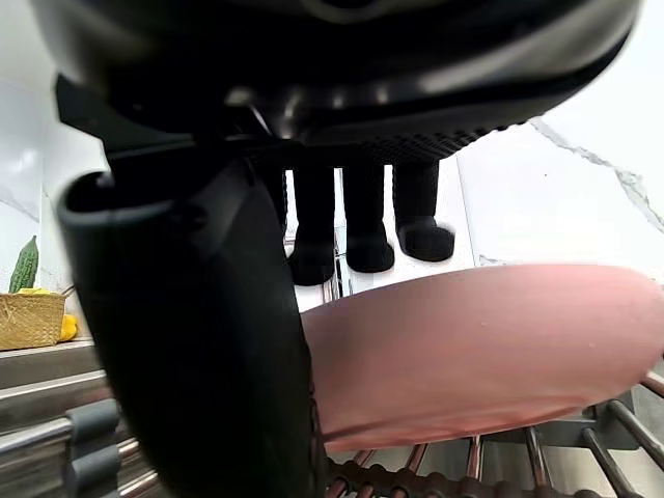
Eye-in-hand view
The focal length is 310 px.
Is point [64, 466] at less than 30 centimeters from the camera? Write 1 for yes and 0 for no. 1
What's the straight distance from point [64, 466] over to point [588, 140], in cm? A rough figure will do. About 46 centimeters
Is point [611, 50] farther from the camera than point [608, 386]? Write 1 for yes and 0 for no. 0
